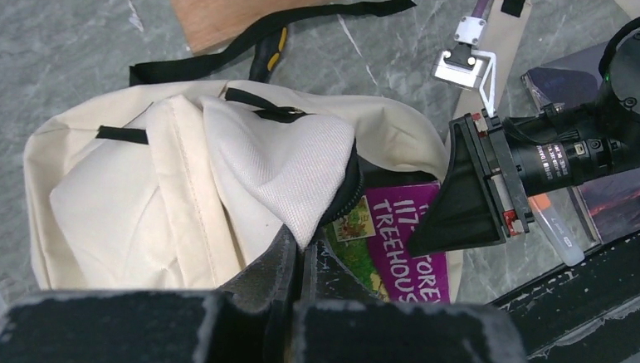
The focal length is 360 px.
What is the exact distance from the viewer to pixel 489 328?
3.2 centimetres

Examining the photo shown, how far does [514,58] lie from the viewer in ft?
1.449

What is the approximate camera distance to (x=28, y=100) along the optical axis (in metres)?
0.433

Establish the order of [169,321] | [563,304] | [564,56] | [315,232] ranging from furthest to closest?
[564,56] → [563,304] → [315,232] → [169,321]

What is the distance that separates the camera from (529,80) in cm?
42.3

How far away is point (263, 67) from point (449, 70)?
0.221 metres

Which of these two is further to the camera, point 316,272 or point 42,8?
point 42,8

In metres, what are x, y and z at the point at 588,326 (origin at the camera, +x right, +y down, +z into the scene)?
(0.310, 0.168, 0.405)

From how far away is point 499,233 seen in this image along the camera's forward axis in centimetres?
26.6

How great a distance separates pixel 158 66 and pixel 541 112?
0.393 meters

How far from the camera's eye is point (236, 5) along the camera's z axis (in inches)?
17.10

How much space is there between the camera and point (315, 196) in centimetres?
13.2

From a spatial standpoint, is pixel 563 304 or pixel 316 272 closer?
pixel 316 272

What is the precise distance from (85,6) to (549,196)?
2.011ft

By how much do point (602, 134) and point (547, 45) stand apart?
0.872 ft

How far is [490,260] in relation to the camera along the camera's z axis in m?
0.417

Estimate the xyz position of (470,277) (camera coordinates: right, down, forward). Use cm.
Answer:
(17.6, 11.3, 41.4)

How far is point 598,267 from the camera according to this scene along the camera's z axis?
416mm

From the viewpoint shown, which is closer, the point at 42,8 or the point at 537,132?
the point at 537,132

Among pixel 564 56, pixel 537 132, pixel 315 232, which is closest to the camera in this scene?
pixel 315 232

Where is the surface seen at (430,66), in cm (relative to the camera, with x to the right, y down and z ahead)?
(13.5, -14.1, 44.0)

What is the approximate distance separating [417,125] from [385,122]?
3.0 centimetres

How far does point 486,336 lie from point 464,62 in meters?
0.287
